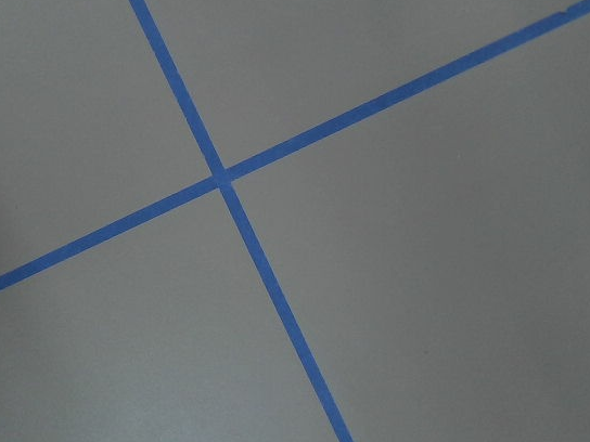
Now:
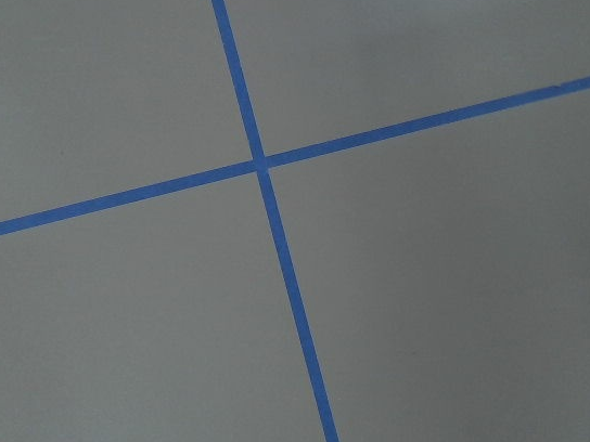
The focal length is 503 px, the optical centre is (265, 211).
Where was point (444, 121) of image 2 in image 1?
[425, 87]
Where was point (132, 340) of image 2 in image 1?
[128, 382]
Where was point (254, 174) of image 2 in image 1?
[216, 191]
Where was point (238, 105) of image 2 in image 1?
[184, 118]
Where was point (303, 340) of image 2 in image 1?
[302, 357]
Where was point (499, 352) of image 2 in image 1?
[526, 337]
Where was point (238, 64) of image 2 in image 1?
[174, 71]
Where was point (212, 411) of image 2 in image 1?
[221, 439]
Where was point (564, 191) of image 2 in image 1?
[586, 140]
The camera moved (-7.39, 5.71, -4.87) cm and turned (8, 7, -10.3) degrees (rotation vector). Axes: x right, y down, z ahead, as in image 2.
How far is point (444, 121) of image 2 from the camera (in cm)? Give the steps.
Same point in image 1: (425, 87)
Lens distortion: small
With the camera's turn undone = (425, 87) rotated by (-8, -7, 10.3) degrees = (370, 185)
Disparity in x = 370 - 444 = -74 px
Pixels from centre = 370 - 265 = 105 px
Depth = (focal length * move right - pixels from centre * move ahead) / disparity = (503 * (-7.39) - 105 * (-4.87)) / (-74) = (-3717.17 - (-511.35)) / (-74) = -3205.82 / (-74) = 43.3 cm
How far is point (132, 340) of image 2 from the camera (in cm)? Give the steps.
Same point in image 1: (128, 382)
Lens distortion: small
With the camera's turn undone = (128, 382) rotated by (-8, -7, 10.3) degrees = (10, 438)
Disparity in x = 10 - 132 = -122 px
Pixels from centre = 10 - 265 = -255 px
Depth = (focal length * move right - pixels from centre * move ahead) / disparity = (503 * (-7.39) - (-255) * (-4.87)) / (-122) = (-3717.17 - 1241.85) / (-122) = -4959.02 / (-122) = 40.6 cm
